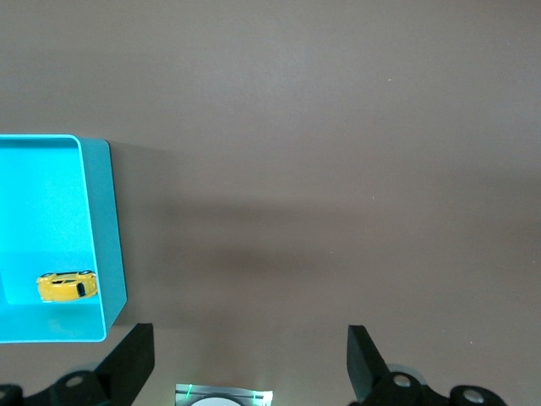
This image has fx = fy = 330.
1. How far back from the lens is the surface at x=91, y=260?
59 cm.
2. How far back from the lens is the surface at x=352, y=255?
59 cm.
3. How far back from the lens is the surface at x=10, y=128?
53 cm.
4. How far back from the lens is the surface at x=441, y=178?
56 cm.
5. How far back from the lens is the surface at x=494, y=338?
64 cm.
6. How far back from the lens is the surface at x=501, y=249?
60 cm.
